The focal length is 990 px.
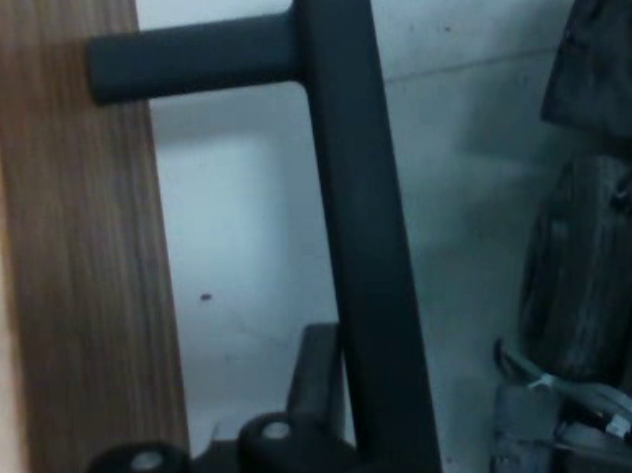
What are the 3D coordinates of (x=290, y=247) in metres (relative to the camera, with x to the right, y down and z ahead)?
(-0.006, 0.003, 0.248)

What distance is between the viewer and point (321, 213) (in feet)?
0.81

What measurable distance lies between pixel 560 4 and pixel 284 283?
597 millimetres

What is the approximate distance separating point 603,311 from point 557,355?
44mm

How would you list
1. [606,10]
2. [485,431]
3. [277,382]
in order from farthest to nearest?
[485,431], [606,10], [277,382]

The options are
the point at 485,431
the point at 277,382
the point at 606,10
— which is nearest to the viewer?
the point at 277,382

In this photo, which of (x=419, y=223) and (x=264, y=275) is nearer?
(x=264, y=275)

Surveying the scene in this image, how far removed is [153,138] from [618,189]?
0.41m

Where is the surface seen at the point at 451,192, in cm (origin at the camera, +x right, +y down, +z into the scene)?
(10.3, -3.4, 75.0)

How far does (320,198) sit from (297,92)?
2.8 cm

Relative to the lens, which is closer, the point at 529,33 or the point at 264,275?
the point at 264,275

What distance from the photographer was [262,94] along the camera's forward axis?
25.4 cm

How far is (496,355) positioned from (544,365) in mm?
79

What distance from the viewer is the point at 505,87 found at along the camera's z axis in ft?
2.50

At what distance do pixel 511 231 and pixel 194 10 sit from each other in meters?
0.52

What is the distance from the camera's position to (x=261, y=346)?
0.24m

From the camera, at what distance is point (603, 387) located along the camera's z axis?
0.61 metres

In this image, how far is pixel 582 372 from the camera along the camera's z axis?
621 millimetres

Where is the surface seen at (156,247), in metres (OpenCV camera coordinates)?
(-0.036, 0.003, 0.230)

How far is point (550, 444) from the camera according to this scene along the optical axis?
618 mm

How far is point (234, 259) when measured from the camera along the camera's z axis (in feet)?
0.82

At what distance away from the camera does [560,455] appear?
616mm

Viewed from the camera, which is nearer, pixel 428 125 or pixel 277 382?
pixel 277 382
